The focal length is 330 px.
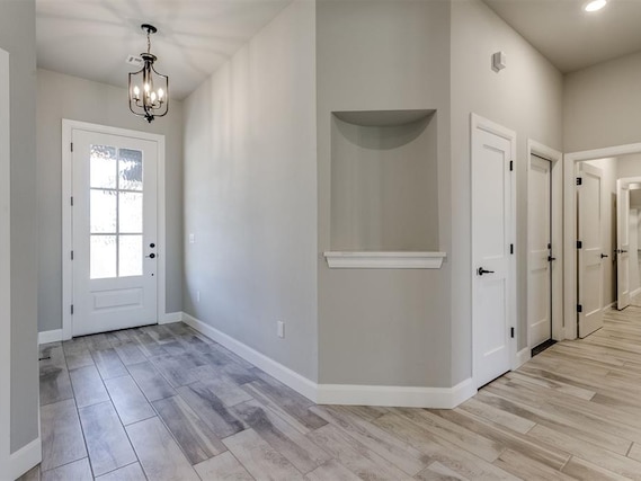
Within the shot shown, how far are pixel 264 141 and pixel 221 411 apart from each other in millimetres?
2080

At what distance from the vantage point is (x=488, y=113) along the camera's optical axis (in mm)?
2543

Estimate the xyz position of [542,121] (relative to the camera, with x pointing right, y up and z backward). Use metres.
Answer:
(2.20, 1.18, -3.22)

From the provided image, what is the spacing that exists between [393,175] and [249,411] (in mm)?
1932

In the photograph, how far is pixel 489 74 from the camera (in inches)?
100

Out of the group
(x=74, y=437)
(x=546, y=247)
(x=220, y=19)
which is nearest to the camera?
(x=74, y=437)

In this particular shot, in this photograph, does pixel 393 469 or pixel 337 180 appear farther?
pixel 337 180

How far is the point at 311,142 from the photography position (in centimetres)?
234

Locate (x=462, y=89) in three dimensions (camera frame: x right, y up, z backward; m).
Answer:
(1.00, 1.06, -2.31)

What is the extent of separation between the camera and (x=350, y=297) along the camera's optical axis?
230 centimetres

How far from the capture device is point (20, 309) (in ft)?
5.62

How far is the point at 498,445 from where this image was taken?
70.9 inches

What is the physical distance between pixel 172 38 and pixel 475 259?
10.6ft

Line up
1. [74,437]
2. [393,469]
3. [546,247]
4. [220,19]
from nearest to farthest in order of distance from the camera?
[393,469] → [74,437] → [220,19] → [546,247]

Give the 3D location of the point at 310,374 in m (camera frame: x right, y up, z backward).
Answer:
(-0.07, -0.96, -2.39)

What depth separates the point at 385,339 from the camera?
89.7 inches

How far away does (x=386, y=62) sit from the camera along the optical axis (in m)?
2.23

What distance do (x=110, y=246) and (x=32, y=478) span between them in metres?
2.88

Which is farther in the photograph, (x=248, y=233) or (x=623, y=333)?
(x=623, y=333)

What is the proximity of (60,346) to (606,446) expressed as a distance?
15.3 feet

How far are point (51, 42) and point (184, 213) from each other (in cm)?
209

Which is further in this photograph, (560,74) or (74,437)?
(560,74)

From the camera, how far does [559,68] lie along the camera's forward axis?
346cm
